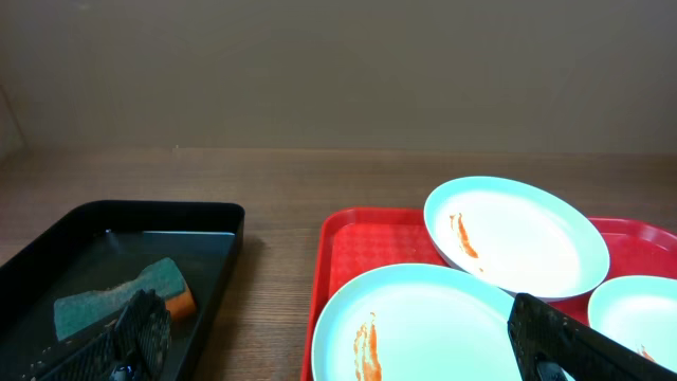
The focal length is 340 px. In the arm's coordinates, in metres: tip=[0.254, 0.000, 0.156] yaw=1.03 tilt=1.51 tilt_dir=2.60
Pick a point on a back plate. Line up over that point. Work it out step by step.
Back plate: pixel (518, 233)
Spot straight below the gripper: below the image
Error right in the image ≈ 0.211 m
Error up in the image ≈ 0.256 m
Image right, in the arm's axes = (cos(yaw), sin(yaw)) = (cos(1.03), sin(1.03)) = (0.515, 0.857)
Image up, in the arm's axes = (-sin(yaw), cos(yaw)) = (-0.857, 0.515)
Move = error right × image right + error up × image up = 0.211 × (0.515, 0.857) + 0.256 × (-0.857, 0.515) = (-0.111, 0.313) m
New position = tip + move = (0.254, 0.000) + (-0.111, 0.313) = (0.143, 0.313) m
Length of the move = √((-0.111)² + 0.313²) = 0.332 m
Lined up before moving (within 0.02 m)? 0.332 ≥ 0.02, so no
